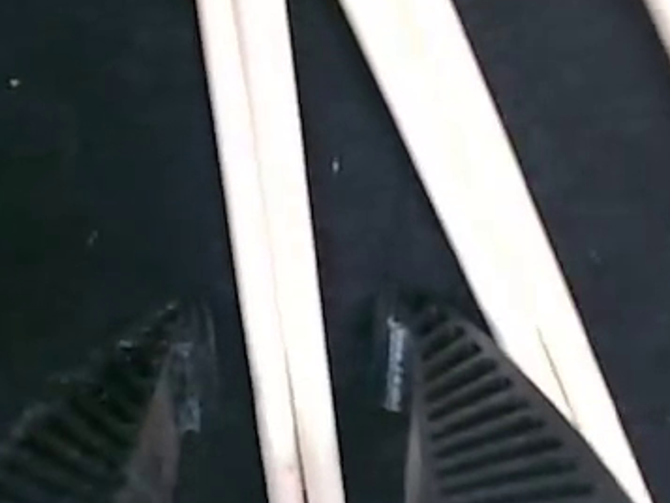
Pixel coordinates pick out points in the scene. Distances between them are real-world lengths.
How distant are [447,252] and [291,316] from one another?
23mm

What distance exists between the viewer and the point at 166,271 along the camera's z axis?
11.7 centimetres

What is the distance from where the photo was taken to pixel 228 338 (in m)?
0.12

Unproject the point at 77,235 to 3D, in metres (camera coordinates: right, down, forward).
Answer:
(-0.035, -0.002, 0.114)

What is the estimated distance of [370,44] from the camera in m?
0.10

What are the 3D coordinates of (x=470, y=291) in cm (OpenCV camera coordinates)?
(1.9, 0.6, 12.3)

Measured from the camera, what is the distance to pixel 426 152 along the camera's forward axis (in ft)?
0.37

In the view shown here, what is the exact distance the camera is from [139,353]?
0.11 metres

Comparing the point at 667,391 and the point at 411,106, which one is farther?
the point at 667,391

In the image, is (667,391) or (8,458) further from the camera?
(667,391)

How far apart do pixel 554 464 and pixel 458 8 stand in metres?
0.05

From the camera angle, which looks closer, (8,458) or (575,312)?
(8,458)

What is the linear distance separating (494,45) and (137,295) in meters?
0.06

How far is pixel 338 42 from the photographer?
105mm

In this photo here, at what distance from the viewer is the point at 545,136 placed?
0.11 m

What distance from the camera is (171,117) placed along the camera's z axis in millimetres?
107

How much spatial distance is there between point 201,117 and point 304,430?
0.05 metres

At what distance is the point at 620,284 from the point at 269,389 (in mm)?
52

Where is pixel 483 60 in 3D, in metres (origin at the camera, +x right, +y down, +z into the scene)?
(0.019, -0.024, 0.107)

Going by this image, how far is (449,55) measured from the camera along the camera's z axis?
10.6 centimetres
